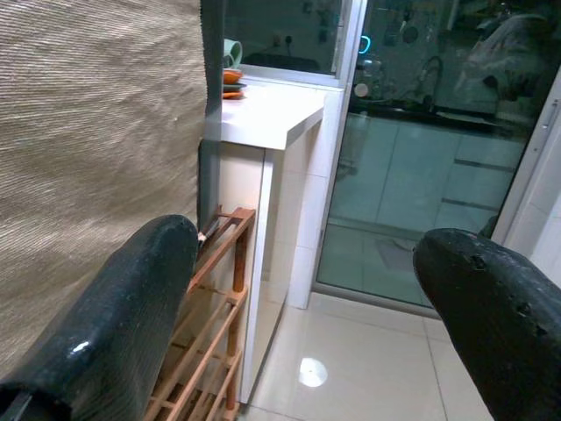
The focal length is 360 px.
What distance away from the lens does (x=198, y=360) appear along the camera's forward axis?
633mm

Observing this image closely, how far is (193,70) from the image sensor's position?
1.223ft

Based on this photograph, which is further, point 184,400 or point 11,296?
point 184,400

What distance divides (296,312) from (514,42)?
3.485ft

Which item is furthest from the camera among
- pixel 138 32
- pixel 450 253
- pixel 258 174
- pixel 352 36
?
pixel 352 36

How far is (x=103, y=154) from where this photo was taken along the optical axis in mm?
264

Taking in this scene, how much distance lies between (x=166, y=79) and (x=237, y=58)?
63.8 cm

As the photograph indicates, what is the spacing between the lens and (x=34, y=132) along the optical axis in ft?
0.682

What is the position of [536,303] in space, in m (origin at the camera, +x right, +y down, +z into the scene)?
(0.047, 0.018, 0.063)

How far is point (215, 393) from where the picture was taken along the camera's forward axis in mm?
744

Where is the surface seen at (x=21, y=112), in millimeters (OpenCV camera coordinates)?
(-146, -50, 198)

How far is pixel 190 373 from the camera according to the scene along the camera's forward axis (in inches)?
23.51

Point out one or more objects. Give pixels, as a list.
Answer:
- white counter (271, 110)

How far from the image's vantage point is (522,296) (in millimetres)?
65

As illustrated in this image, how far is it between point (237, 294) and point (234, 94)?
1.608ft

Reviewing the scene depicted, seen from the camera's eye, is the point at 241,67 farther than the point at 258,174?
Yes

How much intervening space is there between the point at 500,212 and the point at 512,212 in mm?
34

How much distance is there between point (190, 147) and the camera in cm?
40.2
